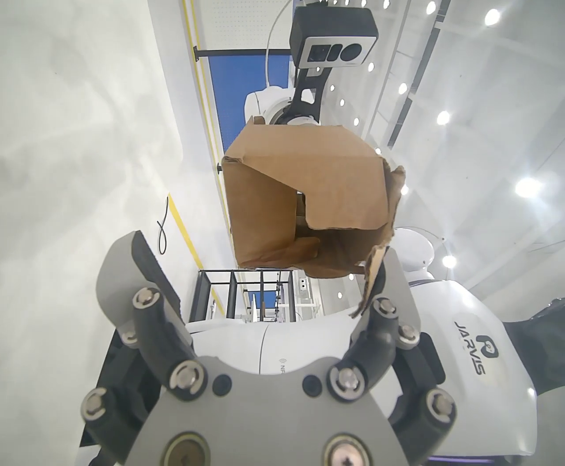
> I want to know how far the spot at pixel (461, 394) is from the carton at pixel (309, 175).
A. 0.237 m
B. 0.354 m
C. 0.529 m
B.
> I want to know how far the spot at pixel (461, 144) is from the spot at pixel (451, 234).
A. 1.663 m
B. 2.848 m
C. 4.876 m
A.
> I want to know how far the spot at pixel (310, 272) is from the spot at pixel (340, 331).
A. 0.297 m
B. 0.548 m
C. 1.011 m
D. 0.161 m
A.
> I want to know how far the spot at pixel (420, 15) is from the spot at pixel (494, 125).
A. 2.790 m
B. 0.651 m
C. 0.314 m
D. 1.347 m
A.
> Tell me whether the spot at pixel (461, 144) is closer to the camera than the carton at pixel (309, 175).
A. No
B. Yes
A.
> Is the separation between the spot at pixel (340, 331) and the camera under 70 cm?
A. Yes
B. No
A.
